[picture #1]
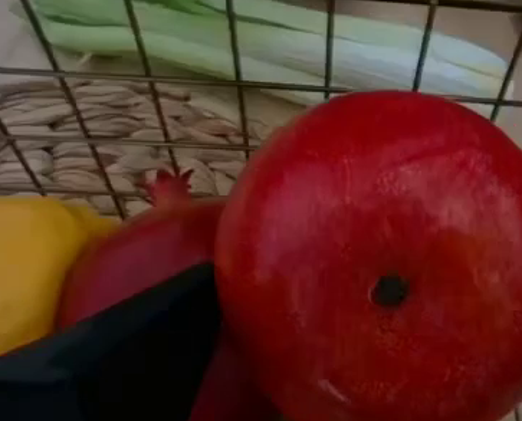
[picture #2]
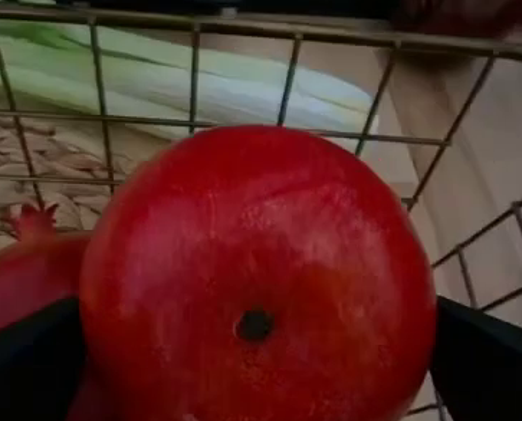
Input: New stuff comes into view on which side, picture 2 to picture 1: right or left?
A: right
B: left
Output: B
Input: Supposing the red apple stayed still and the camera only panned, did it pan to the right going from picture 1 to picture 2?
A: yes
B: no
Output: A
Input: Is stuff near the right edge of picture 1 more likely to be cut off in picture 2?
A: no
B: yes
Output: A
